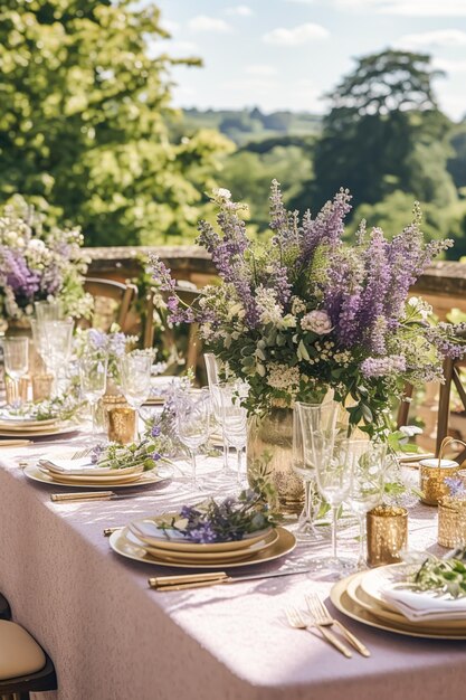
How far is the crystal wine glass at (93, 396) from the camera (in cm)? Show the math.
Edges: (93, 353), (93, 433)
True size ~ 18.6 cm
Apparent size = 433 - 353 = 80 px
Focal length ~ 1130 px
Distance = focal length * true size / apparent size = 1130 * 18.6 / 80 = 262.7 cm
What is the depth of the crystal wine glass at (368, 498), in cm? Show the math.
Edges: (364, 440), (363, 566)
True size ~ 19.2 cm
Apparent size = sqrt((364 - 363)**2 + (566 - 440)**2) = 126 px
Distance = focal length * true size / apparent size = 1130 * 19.2 / 126 = 172.2 cm
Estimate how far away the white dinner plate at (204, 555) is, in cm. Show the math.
Edges: (138, 540), (278, 536)
True size ~ 21.4 cm
Apparent size = sqrt((278 - 138)**2 + (540 - 536)**2) = 140 px
Distance = focal length * true size / apparent size = 1130 * 21.4 / 140 = 172.7 cm
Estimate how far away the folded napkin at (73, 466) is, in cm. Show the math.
Edges: (39, 466), (98, 466)
True size ~ 11.8 cm
Apparent size = 98 - 39 = 59 px
Distance = focal length * true size / apparent size = 1130 * 11.8 / 59 = 226.0 cm
